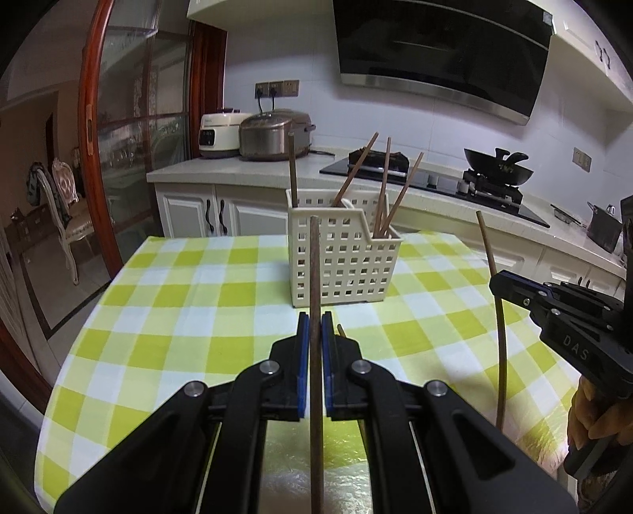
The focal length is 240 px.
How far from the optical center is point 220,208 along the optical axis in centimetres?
82.4

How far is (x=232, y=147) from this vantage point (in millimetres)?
987

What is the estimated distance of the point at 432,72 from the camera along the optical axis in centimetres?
69.9

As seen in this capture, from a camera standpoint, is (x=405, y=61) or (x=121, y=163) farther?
(x=121, y=163)

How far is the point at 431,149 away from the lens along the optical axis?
0.99 meters

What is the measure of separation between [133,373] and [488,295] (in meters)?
0.58

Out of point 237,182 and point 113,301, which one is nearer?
point 113,301

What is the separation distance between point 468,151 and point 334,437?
3.138ft

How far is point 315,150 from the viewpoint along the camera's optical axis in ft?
3.69

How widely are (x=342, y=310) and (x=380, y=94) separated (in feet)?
3.53

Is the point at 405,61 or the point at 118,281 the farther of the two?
the point at 405,61

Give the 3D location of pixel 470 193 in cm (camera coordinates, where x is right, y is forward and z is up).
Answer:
(52.5, 68.4, 22.4)

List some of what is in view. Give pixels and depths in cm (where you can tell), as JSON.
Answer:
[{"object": "black wok", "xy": [499, 164], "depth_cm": 60.0}, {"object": "glass sliding door", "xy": [131, 131]}, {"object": "cream slotted utensil basket", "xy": [340, 257], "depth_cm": 30.6}, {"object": "counter", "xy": [237, 168], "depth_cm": 78.4}, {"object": "upright brown chopstick", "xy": [315, 269]}]

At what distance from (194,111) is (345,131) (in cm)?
88.1

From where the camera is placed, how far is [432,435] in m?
0.05

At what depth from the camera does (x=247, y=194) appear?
2.492 ft

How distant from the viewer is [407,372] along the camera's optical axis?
251 mm

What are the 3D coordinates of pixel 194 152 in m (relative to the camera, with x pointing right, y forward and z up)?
(-0.708, 1.207, 0.630)
